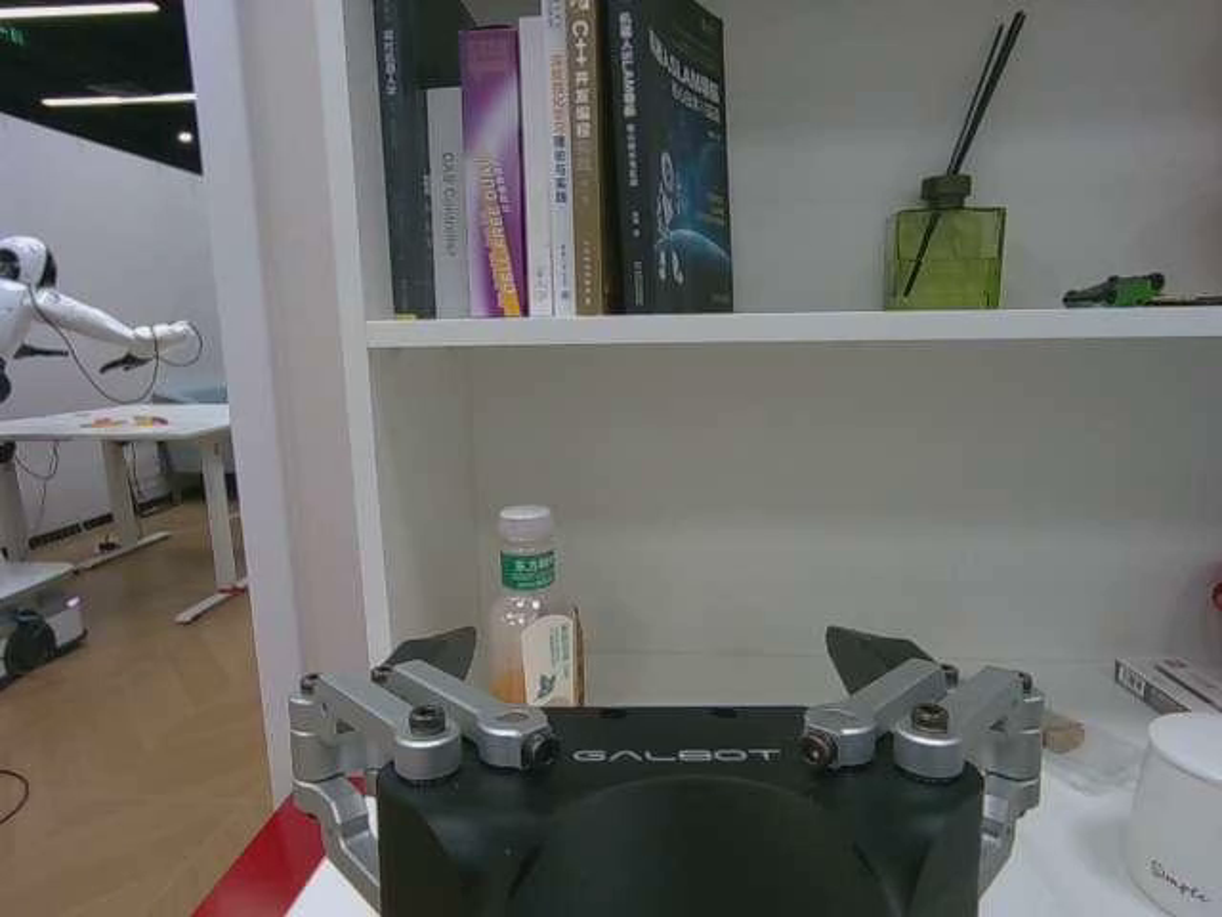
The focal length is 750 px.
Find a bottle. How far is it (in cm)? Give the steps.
Pixel: (957, 276)
Opposite edges: (893, 240), (1003, 244)
Apparent span = √((1003 - 893)² + (244 - 240)²) = 110 px
Actual span ≈ 9.3 cm
Depth = focal length × actual span / apparent span = 750 × 9.3 / 110 = 63.4 cm
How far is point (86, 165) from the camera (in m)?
4.21
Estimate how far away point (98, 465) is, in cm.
436.1
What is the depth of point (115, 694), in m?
2.33
